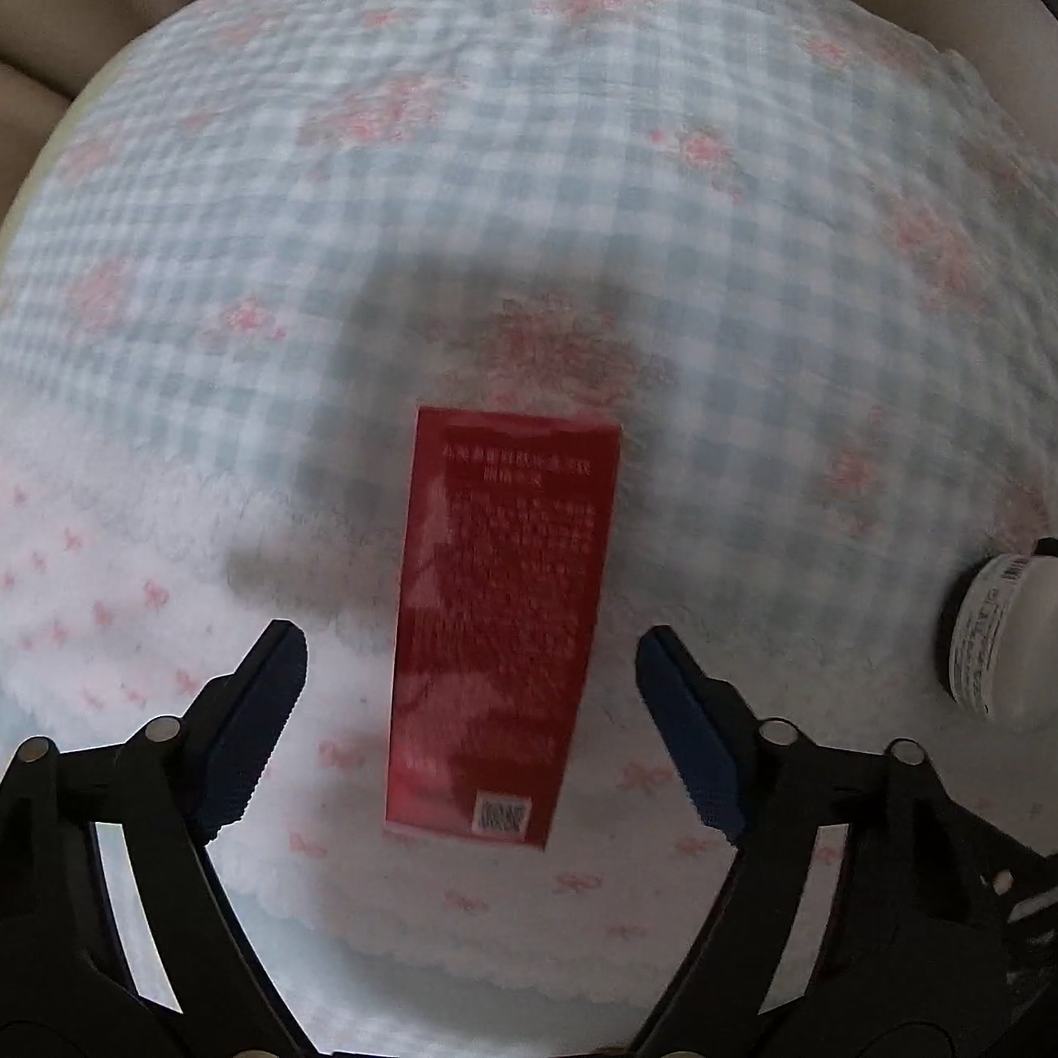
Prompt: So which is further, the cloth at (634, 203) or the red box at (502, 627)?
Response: the cloth

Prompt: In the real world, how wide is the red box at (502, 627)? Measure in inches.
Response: 1.6 inches

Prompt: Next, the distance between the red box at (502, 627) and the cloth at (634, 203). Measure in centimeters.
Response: 12.6 centimeters

